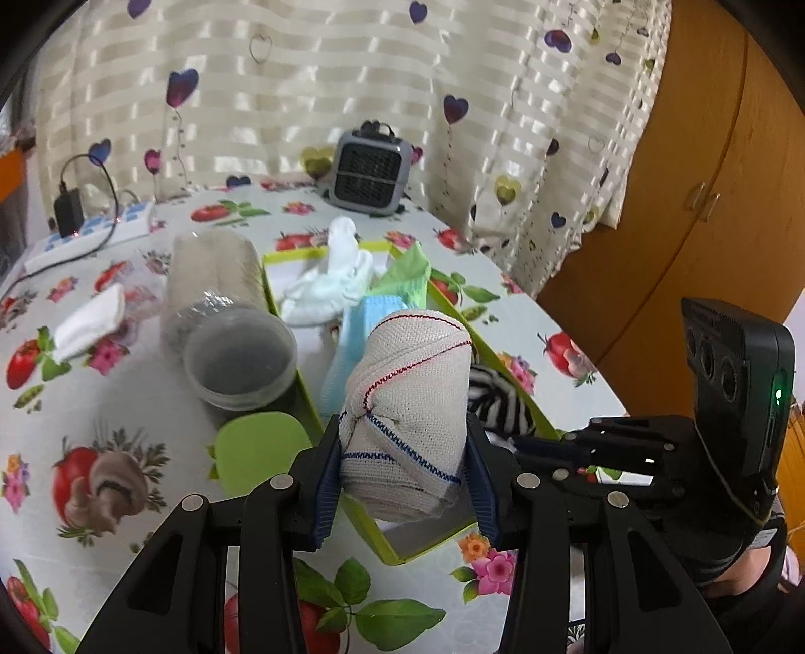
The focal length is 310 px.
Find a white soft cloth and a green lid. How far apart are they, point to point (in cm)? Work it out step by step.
White soft cloth: at (403, 418), depth ≈ 9.5 cm
Green lid: at (258, 445), depth ≈ 12.7 cm
Gap in the image plane ≈ 7.1 cm
Depth gap = 12.7 - 9.5 = 3.2 cm
Straight-line distance = sqrt(gap in the image plane^2 + depth gap^2) = sqrt(7.1^2 + 3.2^2) = 7.8 cm
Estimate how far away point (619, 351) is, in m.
0.83
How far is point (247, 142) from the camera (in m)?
0.40
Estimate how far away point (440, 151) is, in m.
0.56
